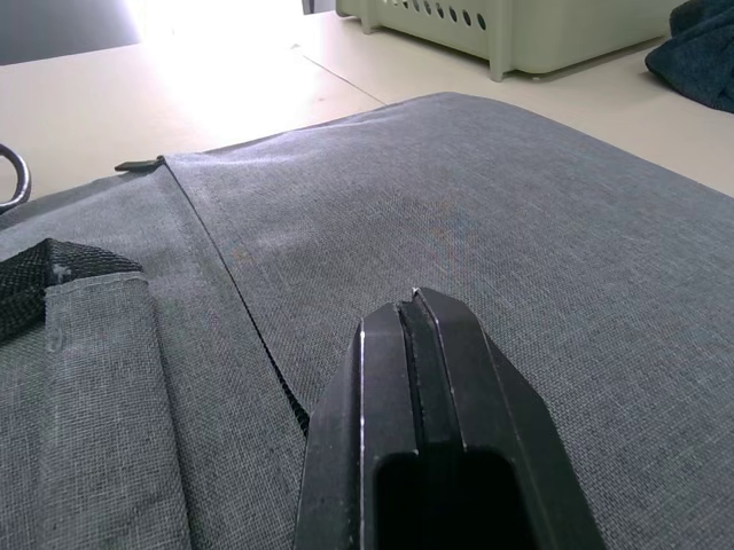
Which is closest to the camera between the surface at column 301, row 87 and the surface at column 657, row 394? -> The surface at column 657, row 394
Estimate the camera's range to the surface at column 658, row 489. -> 3.2 inches
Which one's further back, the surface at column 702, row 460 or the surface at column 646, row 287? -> The surface at column 646, row 287
